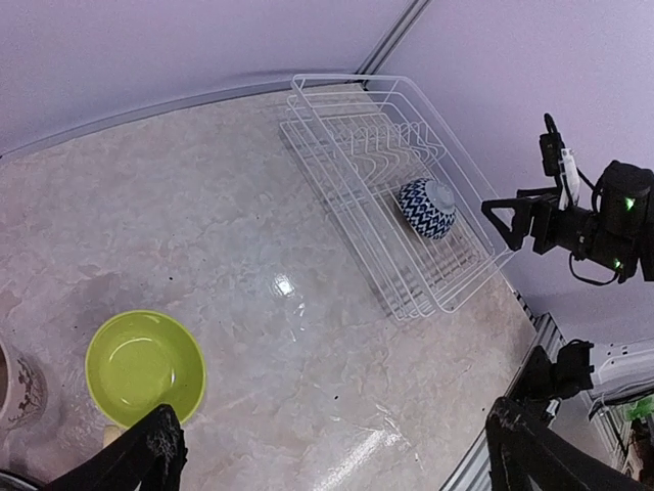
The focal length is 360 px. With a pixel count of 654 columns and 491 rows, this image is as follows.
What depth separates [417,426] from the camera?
0.457 meters

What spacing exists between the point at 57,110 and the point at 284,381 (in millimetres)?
480

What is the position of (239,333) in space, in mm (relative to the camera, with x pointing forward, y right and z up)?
(409, -105, -103)

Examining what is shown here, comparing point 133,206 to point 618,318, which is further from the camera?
point 618,318

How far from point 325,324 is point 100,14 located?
491 millimetres

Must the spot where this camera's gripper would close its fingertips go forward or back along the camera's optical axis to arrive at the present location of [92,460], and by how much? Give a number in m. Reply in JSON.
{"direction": "back", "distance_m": 0.035}

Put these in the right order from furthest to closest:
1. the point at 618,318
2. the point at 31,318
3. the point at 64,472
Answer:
the point at 618,318, the point at 31,318, the point at 64,472

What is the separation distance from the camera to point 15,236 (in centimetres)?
31.8

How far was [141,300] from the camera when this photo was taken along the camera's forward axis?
0.371 meters

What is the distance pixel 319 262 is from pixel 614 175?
0.395 m

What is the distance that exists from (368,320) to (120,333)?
1.076 feet

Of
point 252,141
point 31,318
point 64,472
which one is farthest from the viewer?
point 252,141

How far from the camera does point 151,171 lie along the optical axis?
0.447m

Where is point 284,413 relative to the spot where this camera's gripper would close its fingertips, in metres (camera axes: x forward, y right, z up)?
(0.295, -0.052, -0.144)

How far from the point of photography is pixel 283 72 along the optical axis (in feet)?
2.168

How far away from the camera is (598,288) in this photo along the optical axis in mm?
631

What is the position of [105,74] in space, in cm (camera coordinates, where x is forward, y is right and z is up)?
(39.5, -30.8, 23.8)

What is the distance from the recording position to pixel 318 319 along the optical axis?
467 mm

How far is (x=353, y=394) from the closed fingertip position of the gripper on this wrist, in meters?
0.373

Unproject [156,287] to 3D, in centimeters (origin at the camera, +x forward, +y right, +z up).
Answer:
(38.6, -19.9, -4.9)

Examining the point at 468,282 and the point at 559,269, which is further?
the point at 559,269

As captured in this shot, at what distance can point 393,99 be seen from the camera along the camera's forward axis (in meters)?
0.820

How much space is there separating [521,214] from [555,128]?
0.118 m

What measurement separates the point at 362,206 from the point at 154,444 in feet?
1.796

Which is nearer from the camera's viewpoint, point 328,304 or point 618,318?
point 328,304

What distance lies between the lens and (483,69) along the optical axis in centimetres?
63.5

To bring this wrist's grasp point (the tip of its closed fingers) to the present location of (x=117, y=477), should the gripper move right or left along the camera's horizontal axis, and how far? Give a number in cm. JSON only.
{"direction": "left", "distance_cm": 4.8}
